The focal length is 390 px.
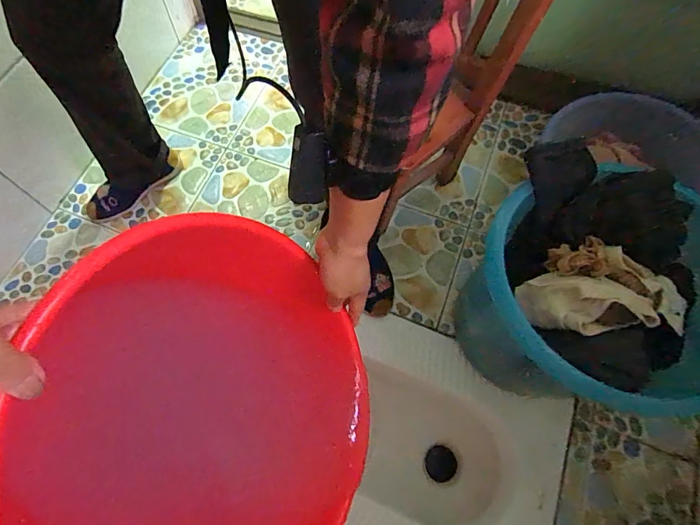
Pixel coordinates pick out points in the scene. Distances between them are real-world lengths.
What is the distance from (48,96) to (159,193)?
289 mm

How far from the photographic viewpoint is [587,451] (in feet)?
2.45

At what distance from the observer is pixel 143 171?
830mm

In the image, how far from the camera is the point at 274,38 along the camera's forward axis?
109.7 cm

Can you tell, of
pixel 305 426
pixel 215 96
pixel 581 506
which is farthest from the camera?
pixel 215 96

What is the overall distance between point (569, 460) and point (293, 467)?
0.54 metres

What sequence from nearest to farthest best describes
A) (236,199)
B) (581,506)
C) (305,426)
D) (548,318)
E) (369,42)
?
(369,42) < (305,426) < (548,318) < (581,506) < (236,199)

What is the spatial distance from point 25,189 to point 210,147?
1.355 ft

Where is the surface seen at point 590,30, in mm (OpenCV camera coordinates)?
(465, -454, 833)

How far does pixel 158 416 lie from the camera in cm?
40.5

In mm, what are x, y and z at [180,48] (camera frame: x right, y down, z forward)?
(-484, -610, 1074)

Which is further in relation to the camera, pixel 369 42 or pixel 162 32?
pixel 162 32

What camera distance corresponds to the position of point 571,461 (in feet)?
2.44

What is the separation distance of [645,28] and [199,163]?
2.966ft

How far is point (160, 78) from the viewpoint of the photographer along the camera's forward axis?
1.03 m

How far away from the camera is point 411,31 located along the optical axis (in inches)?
9.83

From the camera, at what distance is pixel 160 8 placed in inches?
39.48

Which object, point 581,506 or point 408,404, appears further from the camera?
point 408,404

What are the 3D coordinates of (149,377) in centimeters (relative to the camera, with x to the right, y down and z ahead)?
(-22.3, 12.8, 41.4)

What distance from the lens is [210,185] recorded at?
3.018 ft

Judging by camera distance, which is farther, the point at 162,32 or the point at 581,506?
the point at 162,32

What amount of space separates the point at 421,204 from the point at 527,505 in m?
0.61

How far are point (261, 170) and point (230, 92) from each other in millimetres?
278
